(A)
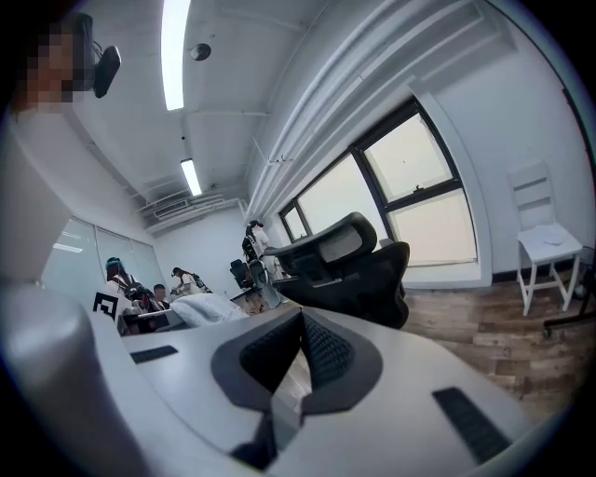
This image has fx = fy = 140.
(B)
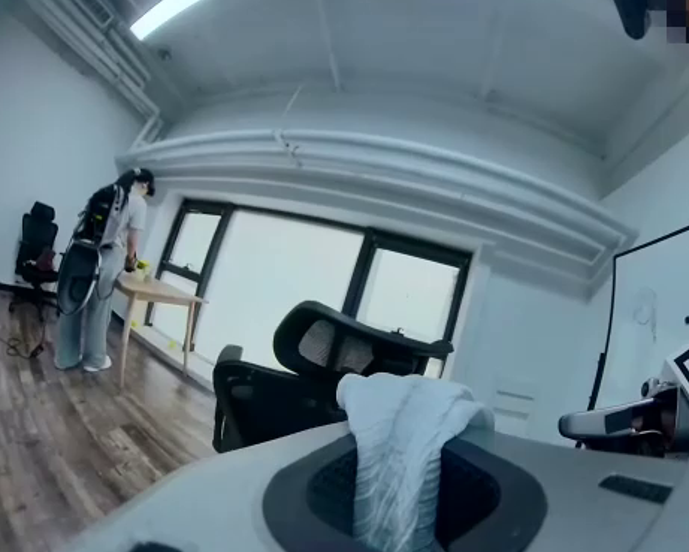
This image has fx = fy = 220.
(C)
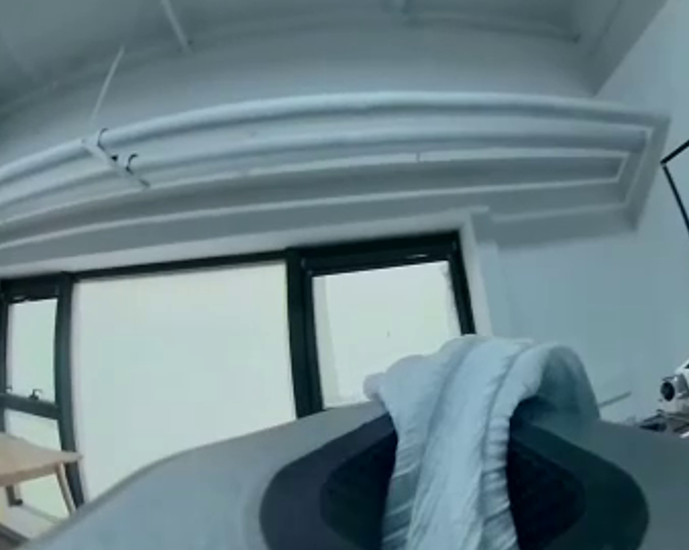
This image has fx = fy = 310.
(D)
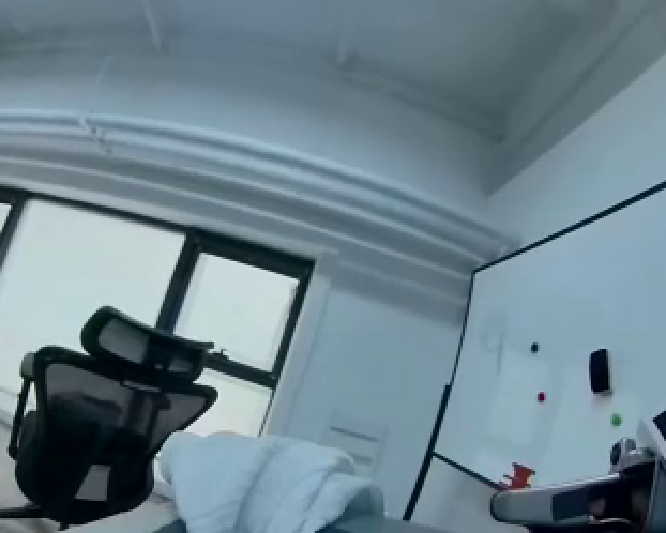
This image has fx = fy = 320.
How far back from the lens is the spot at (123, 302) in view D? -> approx. 2.0 metres
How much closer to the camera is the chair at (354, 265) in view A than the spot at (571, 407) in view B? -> 0.6 metres
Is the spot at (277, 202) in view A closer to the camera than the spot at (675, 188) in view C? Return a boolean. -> false
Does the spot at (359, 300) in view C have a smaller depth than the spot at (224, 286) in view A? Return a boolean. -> true
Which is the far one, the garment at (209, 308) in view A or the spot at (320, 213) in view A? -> the spot at (320, 213) in view A
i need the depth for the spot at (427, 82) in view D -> approx. 2.4 metres
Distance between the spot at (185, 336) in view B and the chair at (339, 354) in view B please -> approx. 2.1 metres
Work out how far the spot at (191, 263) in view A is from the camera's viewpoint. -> approx. 3.2 metres
